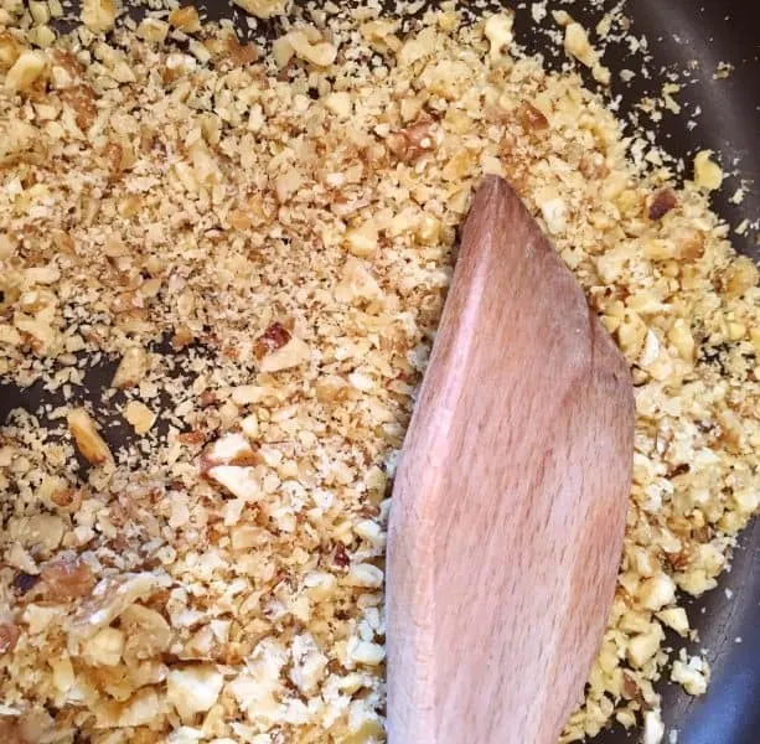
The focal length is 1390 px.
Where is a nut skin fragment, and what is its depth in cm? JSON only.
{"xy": [88, 437], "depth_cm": 33.1}
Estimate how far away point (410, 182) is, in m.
0.341
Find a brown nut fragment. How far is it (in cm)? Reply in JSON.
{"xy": [67, 579], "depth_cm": 31.6}
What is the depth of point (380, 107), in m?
0.346
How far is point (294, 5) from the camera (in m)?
0.356
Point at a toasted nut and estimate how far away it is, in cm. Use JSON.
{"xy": [194, 688], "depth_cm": 31.1}
